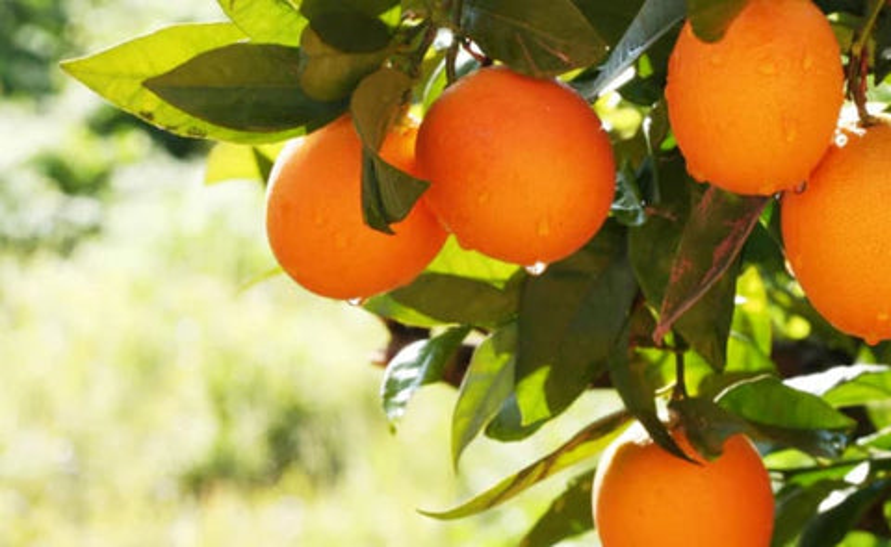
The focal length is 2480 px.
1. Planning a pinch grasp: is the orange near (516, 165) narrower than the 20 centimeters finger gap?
yes
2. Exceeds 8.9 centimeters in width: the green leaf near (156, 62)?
no
